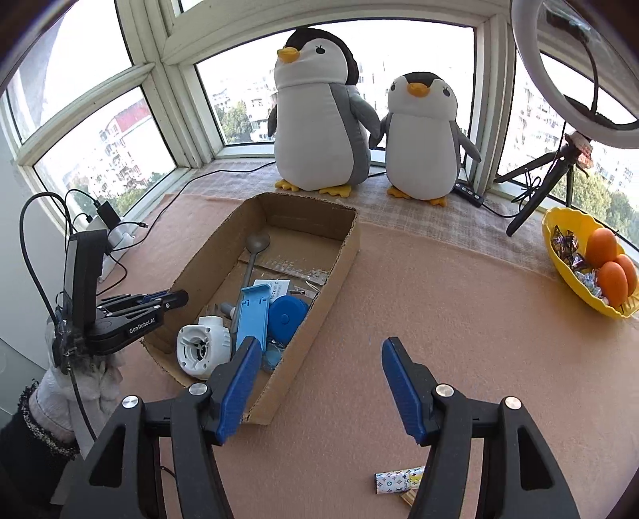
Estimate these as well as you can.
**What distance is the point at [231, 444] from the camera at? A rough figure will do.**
The camera is 20 centimeters from the point at [231, 444].

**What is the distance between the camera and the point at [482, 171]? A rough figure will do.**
33 centimeters from the camera.

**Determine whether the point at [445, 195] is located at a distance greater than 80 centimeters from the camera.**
No.

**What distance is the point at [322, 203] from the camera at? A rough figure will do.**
Around 30 centimeters.

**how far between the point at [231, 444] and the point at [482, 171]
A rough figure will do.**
~53 centimeters

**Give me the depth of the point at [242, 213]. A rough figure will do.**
Depth: 33 centimeters.

